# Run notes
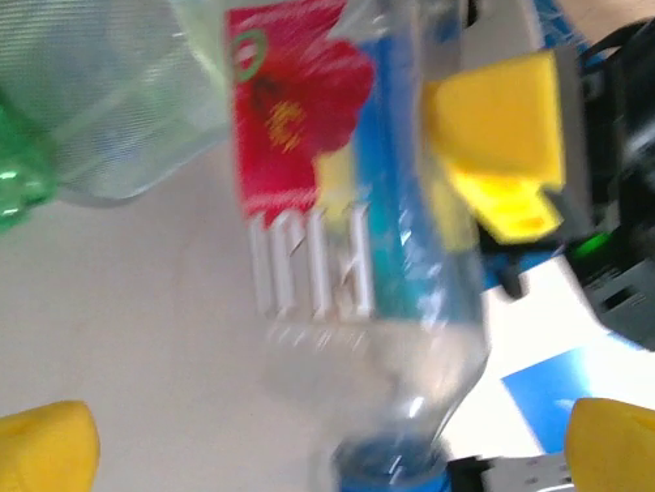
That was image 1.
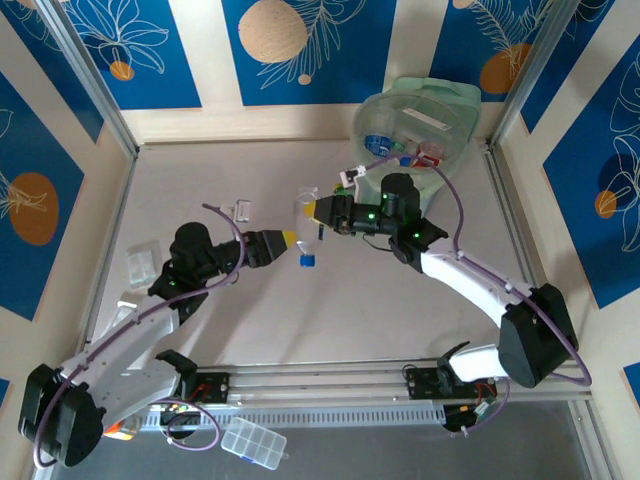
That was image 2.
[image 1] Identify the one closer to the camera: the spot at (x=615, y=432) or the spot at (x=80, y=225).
spot at (x=615, y=432)
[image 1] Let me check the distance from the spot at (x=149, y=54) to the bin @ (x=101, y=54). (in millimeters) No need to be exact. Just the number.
33
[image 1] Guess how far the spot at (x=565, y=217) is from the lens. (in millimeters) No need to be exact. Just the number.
139
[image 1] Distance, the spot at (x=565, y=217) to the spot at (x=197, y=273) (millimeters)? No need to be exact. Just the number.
418
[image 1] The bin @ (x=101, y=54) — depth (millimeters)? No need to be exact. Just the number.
334
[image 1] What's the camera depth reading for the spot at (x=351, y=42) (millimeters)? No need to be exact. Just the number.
117
